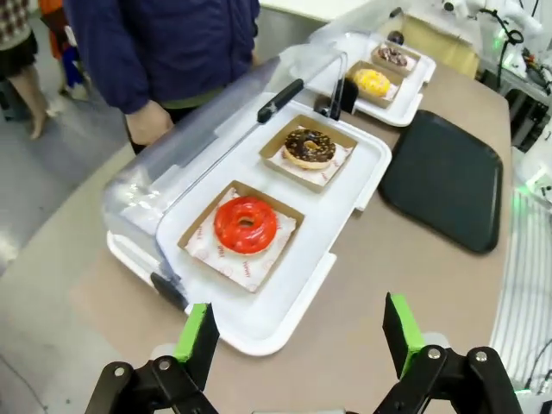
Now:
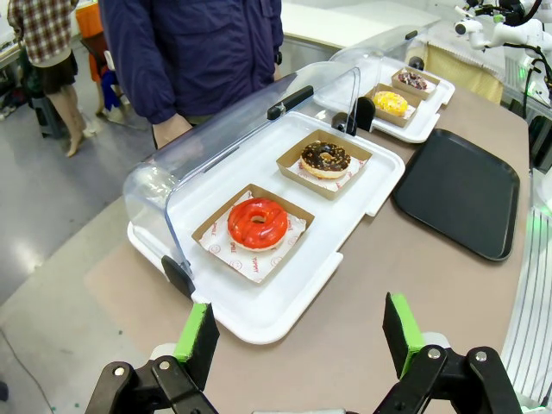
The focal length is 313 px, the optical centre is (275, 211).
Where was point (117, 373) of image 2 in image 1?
on the gripper
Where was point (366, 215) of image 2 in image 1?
[355, 209]
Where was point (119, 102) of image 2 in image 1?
[82, 77]
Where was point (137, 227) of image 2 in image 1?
[117, 236]
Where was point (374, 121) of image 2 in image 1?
[357, 102]
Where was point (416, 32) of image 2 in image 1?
[400, 9]
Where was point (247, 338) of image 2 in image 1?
[246, 350]
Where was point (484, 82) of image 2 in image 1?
[459, 53]
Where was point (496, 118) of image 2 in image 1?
[476, 96]
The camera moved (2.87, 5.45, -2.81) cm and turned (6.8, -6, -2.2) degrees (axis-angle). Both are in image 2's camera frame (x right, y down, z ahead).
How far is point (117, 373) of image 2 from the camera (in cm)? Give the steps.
Match in image 1: it moves with the camera, so can't triangulate
Depth ≈ 9.0 cm
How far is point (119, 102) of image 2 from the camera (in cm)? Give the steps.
Match in image 1: (82, 77)
Lens distortion: too large to triangulate
Depth ≈ 222.4 cm
